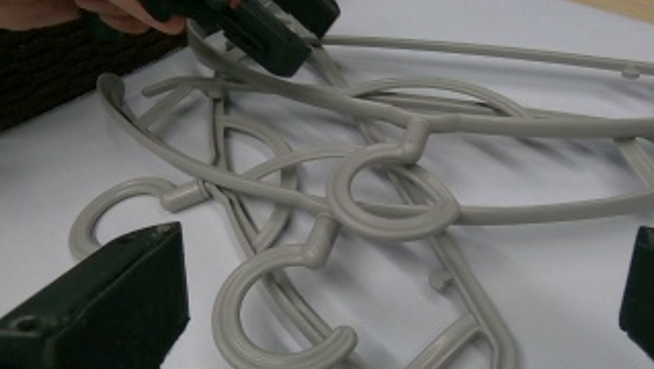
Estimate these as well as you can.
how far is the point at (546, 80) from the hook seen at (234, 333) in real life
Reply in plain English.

Straight-line distance, the hook seen at (234, 333) to the point at (546, 80): 26.1 cm.

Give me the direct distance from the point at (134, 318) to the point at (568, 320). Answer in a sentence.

The direct distance between the point at (134, 318) and the point at (568, 320) works out to 18.3 cm.

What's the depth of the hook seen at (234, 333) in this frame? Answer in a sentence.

The depth of the hook seen at (234, 333) is 17.6 cm.

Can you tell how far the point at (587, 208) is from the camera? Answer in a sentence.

The point at (587, 208) is at a depth of 19.9 cm.

